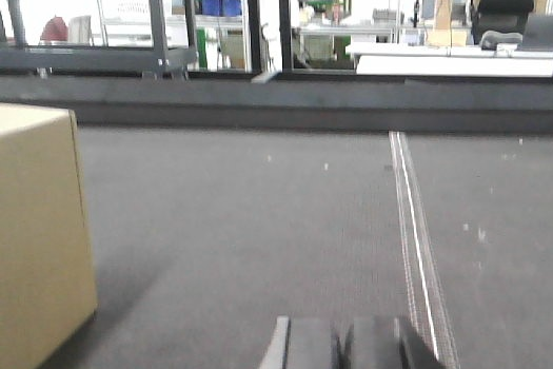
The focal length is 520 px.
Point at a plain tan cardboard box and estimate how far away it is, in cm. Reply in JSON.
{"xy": [47, 285], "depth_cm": 34.8}
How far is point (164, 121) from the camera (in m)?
0.998
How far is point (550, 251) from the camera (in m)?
0.513
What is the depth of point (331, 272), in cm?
46.6
